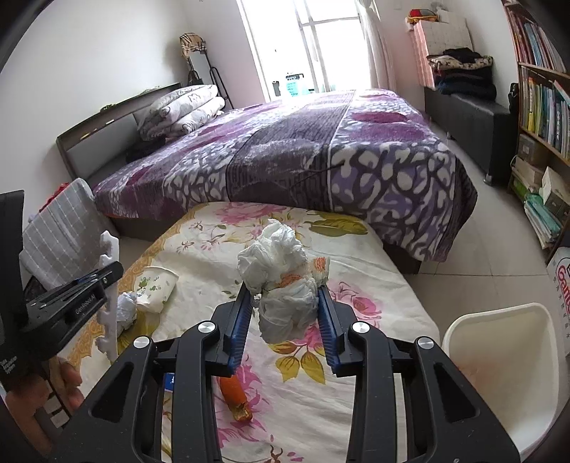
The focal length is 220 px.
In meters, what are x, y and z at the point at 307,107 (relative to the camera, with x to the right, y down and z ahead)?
(0.114, -0.631, 0.974)

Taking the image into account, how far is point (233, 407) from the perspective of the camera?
181 mm

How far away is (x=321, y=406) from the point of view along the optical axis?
17.4 centimetres

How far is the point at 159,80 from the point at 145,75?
180mm

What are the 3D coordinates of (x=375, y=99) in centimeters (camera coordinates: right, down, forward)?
(43.4, -63.7, 85.0)

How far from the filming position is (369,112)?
2.171 ft

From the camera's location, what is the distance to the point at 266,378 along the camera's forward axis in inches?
8.37

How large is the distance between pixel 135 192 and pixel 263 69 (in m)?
2.246

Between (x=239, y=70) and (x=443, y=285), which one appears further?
(x=239, y=70)

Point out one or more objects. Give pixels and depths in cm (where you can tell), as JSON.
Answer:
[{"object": "smooth white plastic bin", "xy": [499, 374]}, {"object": "orange wrapper", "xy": [235, 395], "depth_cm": 18.8}, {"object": "crumpled white tissue wad", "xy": [281, 285], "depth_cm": 10.7}]

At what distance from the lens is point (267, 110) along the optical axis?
1.222 m

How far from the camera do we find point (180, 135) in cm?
142.7

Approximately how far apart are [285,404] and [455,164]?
0.516 meters

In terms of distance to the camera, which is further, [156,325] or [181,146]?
[181,146]

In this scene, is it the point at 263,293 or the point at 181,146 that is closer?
the point at 263,293

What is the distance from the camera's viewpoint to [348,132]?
50.8cm

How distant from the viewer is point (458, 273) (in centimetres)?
49.6

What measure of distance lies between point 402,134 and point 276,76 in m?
2.412
